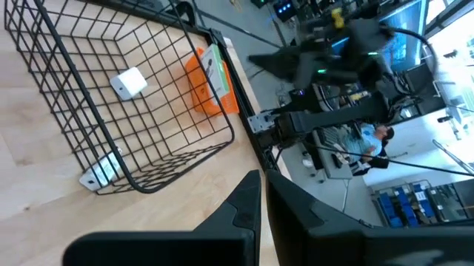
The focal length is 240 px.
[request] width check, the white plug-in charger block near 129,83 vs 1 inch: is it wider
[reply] yes
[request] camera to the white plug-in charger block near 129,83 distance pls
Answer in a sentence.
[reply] The range from the camera to the white plug-in charger block near 129,83 is 38.6 centimeters.
